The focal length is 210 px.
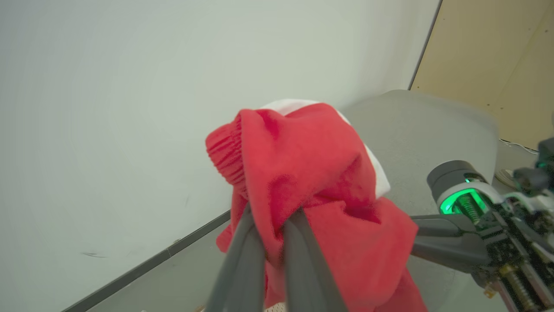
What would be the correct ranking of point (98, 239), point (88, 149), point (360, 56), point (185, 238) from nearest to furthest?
1. point (88, 149)
2. point (98, 239)
3. point (185, 238)
4. point (360, 56)

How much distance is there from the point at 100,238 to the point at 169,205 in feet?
0.545

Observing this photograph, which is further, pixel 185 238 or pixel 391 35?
pixel 391 35

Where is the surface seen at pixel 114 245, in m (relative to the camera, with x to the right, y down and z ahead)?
(-0.408, 0.239, 0.519)

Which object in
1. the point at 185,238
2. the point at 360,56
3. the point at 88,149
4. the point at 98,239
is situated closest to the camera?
the point at 88,149

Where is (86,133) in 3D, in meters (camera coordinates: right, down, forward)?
(-0.355, -0.032, 0.384)

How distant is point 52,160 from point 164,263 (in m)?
0.445

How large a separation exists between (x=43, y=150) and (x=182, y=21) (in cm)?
34.5

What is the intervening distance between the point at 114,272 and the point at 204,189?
0.316 meters

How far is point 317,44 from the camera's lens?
760 mm

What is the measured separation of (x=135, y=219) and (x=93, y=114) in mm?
285

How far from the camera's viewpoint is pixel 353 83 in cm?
111.0

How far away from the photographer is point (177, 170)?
56.5cm

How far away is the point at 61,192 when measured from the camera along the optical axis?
389 millimetres

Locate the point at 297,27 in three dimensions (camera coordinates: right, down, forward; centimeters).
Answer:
(6.3, -38.4, 65.4)

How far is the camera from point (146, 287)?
58.5 centimetres

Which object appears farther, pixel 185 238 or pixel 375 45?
pixel 375 45

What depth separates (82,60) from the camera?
336 millimetres

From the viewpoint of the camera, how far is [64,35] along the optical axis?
305mm

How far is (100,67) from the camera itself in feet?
1.171

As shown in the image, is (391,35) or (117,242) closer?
(117,242)

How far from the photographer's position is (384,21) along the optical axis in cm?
104.4

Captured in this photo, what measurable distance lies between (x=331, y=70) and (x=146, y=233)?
0.883 m
